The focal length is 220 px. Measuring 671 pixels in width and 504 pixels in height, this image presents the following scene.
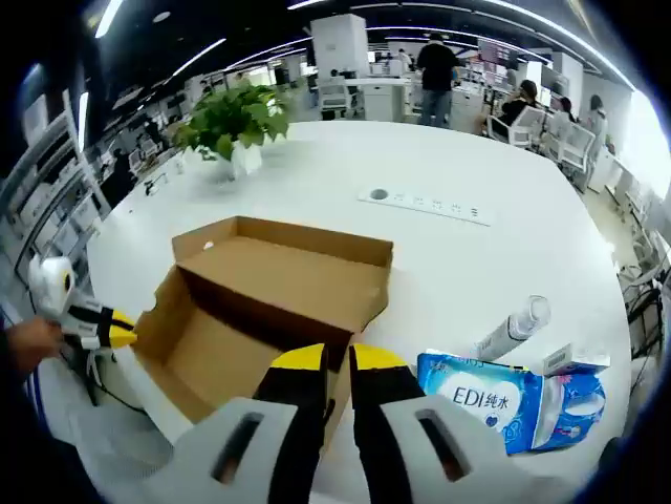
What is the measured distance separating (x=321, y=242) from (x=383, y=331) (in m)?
0.166

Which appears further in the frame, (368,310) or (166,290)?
(166,290)

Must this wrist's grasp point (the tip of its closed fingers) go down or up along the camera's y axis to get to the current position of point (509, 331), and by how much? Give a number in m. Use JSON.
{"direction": "down", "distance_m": 0.027}

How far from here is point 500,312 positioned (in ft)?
0.812

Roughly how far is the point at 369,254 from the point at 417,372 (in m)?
0.181

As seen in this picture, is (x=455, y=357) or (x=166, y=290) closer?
(x=455, y=357)

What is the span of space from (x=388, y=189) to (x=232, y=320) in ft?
1.353

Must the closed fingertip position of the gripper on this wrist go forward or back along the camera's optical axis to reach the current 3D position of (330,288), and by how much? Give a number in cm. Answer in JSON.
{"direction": "forward", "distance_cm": 13.0}

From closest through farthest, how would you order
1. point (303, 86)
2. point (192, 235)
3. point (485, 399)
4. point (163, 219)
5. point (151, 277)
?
point (485, 399) → point (192, 235) → point (151, 277) → point (163, 219) → point (303, 86)

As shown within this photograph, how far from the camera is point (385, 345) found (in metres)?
0.254

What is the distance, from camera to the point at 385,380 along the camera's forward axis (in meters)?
0.072

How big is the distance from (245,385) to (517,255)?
48.5 centimetres

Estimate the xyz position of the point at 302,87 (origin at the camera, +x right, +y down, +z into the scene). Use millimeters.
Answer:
(-795, -3759, 4142)

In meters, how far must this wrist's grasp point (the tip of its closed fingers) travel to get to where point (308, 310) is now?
0.091

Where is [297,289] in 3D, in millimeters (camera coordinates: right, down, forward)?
(-45, 47, 249)

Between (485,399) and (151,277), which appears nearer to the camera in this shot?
(485,399)

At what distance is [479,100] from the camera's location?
1.843 meters

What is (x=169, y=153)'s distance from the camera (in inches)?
147.42

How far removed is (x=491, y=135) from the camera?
5.698 feet

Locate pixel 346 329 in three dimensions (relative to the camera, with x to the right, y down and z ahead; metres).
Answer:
(0.009, 0.072, 0.188)

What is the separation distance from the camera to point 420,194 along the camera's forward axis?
0.454 metres

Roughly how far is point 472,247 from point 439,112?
2585 mm

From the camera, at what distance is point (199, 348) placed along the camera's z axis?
27.2cm

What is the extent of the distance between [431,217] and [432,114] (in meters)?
2.531

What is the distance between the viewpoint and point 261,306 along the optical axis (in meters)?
0.228

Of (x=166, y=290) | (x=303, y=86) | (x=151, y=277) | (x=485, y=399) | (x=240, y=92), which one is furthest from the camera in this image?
(x=303, y=86)

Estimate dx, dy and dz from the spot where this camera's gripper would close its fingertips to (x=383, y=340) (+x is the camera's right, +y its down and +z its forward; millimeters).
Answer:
(48, 62, 132)
